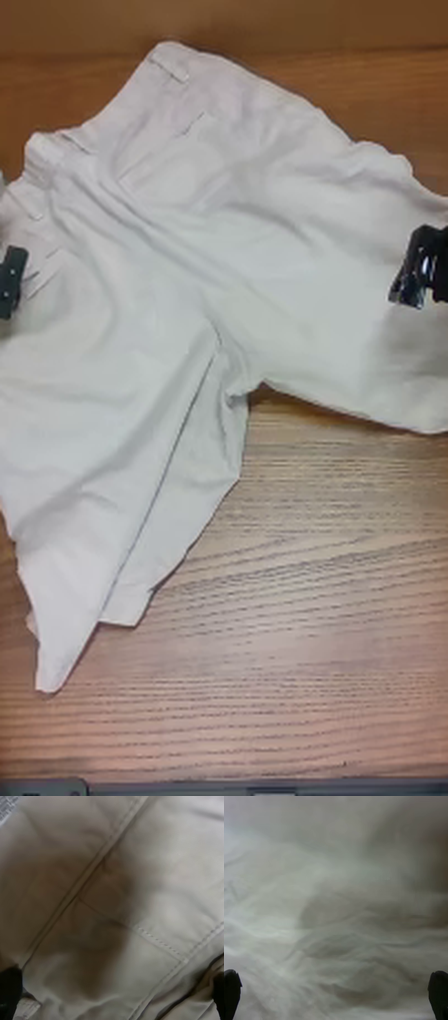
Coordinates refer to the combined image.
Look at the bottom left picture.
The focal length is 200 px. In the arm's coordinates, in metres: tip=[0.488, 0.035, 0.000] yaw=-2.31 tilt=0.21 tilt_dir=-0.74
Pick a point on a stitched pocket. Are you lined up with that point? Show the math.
Stitched pocket: at (131, 914)
Going straight down, the gripper lands at: (117, 977)
Offset right in the picture: about 0.006 m
Offset up in the picture: about 0.030 m
Picture right, in the arm's axes = (cos(yaw), sin(yaw)) = (cos(-2.31), sin(-2.31)) = (-0.674, -0.739)
Picture up, in the arm's axes = (-sin(yaw), cos(yaw)) = (0.739, -0.674)
Move = offset right * picture right + offset up * picture up = 0.006 * (-0.674, -0.739) + 0.030 * (0.739, -0.674) = (0.018, -0.025) m
Target = tip + move = (0.488, 0.035) + (0.018, -0.025) = (0.506, 0.010) m
Distance to move = sqrt(0.018^2 + (-0.025)^2) = 0.031 m
Lined up (within 0.02 m)? 0.031 >= 0.02, so no
